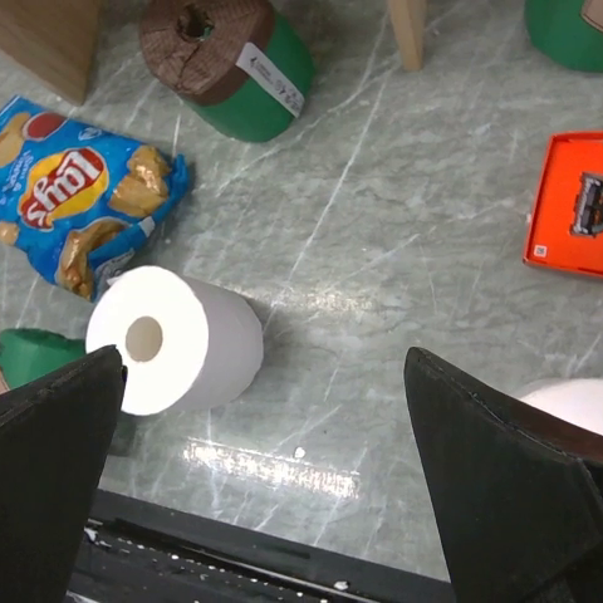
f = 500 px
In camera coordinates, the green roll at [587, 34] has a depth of 34.0 centimeters.
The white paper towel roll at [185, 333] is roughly 14.2 centimeters across.
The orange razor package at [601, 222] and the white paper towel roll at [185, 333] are 30.9 centimeters apart.
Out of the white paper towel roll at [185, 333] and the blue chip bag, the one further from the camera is the blue chip bag.
